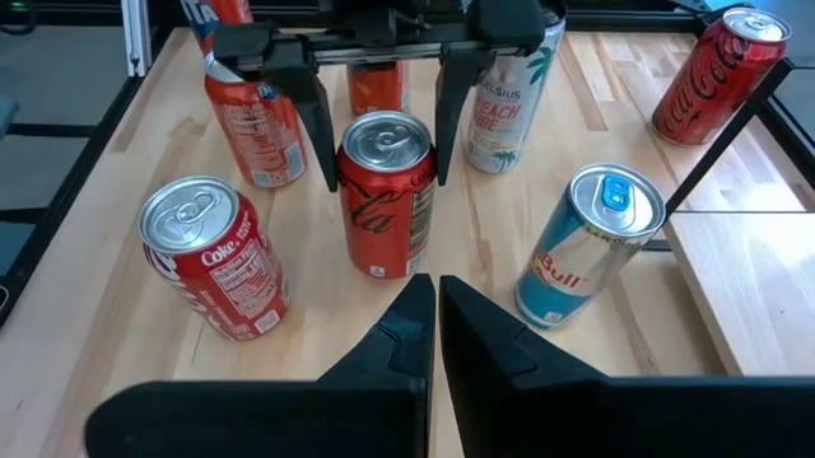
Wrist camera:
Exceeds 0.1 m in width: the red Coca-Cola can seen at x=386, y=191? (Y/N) N
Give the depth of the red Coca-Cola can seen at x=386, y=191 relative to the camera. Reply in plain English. Close to 0.242 m.
